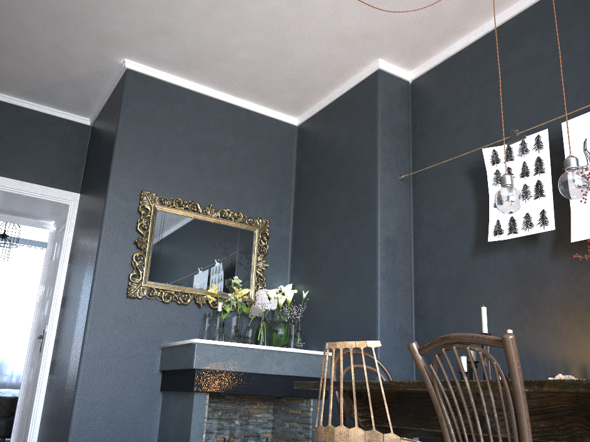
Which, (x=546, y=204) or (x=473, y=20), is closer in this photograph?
(x=546, y=204)

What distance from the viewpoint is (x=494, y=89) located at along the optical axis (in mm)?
3411

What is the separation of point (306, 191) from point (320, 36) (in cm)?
126

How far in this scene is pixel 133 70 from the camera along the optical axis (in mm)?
4173

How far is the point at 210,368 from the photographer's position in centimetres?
331

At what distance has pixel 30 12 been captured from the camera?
145 inches

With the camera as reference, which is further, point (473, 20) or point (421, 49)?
point (421, 49)

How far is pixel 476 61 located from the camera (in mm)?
3590

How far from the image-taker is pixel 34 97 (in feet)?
15.6

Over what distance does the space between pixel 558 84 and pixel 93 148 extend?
3.57m

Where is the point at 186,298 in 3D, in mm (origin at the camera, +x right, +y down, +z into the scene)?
(-767, 546, 3924)

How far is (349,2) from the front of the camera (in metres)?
3.43

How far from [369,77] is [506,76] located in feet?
3.42

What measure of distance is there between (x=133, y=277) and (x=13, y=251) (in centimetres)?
584

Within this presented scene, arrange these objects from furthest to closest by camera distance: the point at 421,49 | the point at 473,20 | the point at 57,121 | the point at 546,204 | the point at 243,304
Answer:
the point at 57,121
the point at 243,304
the point at 421,49
the point at 473,20
the point at 546,204

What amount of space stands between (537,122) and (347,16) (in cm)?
135

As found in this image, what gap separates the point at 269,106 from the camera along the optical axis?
4681mm

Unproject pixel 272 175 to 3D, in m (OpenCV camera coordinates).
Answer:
(-0.18, -0.38, 4.62)

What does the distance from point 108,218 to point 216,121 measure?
3.95 ft

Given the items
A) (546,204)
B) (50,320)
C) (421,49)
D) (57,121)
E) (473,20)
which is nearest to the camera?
(546,204)

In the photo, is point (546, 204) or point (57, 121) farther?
point (57, 121)

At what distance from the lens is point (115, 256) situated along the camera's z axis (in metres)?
3.77

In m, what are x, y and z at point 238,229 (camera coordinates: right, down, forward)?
(-0.44, 0.07, 4.30)
